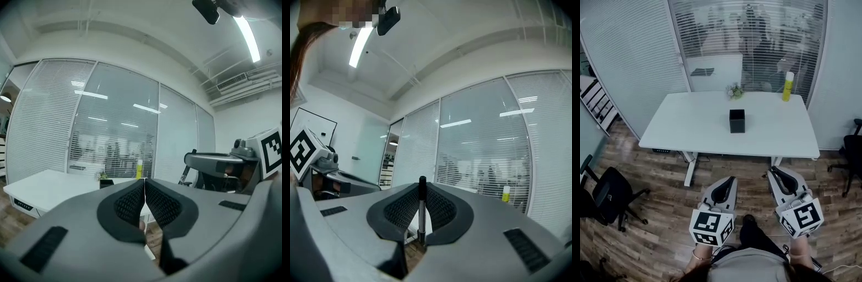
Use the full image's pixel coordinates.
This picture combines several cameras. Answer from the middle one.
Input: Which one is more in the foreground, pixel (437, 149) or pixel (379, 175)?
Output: pixel (437, 149)
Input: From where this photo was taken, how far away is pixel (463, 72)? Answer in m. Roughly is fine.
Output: 1.2
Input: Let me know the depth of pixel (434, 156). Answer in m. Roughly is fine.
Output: 1.1
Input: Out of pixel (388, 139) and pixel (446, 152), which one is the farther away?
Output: pixel (388, 139)
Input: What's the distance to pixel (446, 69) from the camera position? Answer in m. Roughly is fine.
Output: 1.6
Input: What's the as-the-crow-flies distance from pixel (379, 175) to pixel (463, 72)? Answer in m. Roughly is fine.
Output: 3.3
